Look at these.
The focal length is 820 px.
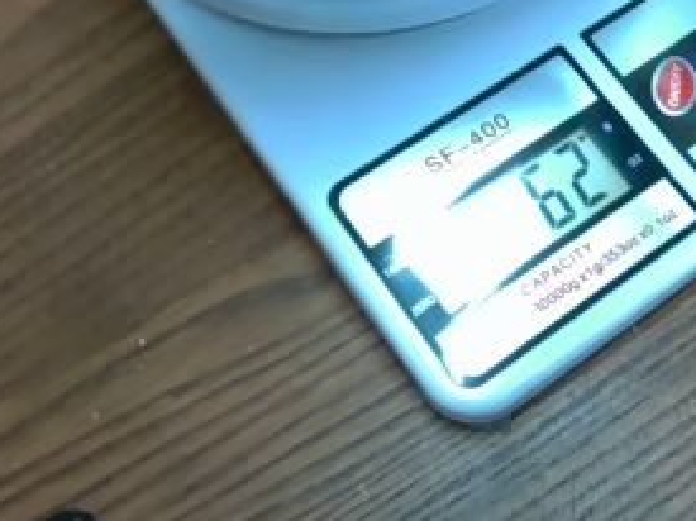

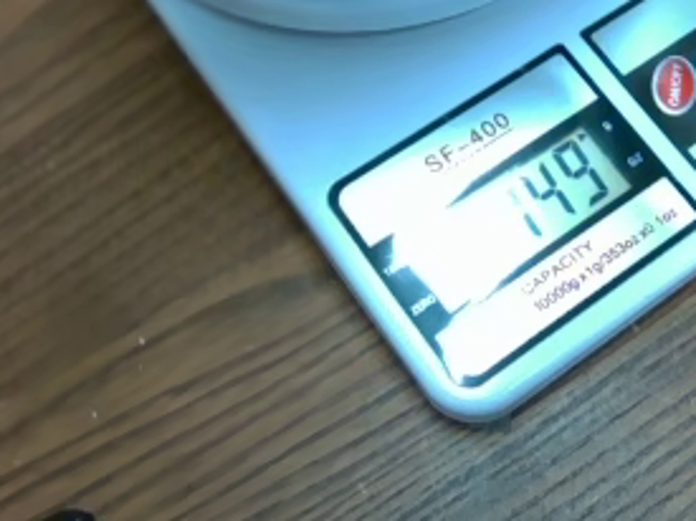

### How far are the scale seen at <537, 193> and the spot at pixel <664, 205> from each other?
2.9 cm

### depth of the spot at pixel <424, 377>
17.3 cm

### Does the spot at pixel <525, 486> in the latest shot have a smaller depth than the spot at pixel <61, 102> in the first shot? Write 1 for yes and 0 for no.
1

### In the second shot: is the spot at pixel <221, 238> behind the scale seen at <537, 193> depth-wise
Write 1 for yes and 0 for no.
1

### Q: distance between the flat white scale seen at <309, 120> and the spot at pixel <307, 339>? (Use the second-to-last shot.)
5.2 cm

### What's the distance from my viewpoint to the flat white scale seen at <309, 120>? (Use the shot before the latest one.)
19.9 cm

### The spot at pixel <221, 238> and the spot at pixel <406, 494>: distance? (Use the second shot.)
7.8 cm

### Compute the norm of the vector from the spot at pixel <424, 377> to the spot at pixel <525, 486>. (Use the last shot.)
3.2 cm

